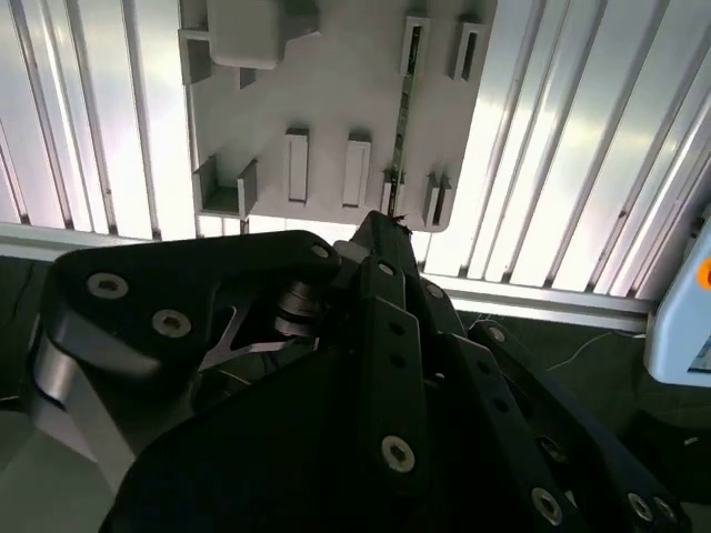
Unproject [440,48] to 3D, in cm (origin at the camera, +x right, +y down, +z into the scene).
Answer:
(5.9, -14.8, 30.0)

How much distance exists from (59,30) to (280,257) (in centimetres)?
32.9

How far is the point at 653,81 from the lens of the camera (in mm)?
312

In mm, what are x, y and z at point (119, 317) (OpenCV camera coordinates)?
(-37, 8, 68)

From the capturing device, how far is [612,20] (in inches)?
11.57

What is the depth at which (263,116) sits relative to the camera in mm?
328

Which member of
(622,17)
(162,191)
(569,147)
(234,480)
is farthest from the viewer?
(162,191)

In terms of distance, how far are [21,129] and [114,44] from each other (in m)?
0.112

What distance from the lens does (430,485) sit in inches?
2.43

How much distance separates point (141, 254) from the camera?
81mm

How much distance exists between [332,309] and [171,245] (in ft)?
0.139

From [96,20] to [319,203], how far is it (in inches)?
8.02

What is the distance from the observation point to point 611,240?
0.382 meters

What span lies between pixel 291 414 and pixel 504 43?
31.6 centimetres

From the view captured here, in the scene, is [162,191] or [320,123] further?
[162,191]

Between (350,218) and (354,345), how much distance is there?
283 mm

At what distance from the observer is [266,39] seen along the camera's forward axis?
7.02 inches

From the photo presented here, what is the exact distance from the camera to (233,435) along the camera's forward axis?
2.47 inches

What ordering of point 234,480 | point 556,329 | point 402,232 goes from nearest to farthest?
1. point 234,480
2. point 402,232
3. point 556,329

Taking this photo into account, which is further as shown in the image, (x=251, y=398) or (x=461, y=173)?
(x=461, y=173)

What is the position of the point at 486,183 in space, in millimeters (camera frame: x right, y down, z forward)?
(108, -65, 358)

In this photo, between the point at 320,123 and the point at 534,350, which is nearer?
the point at 320,123

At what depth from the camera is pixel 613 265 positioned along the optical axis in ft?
1.280
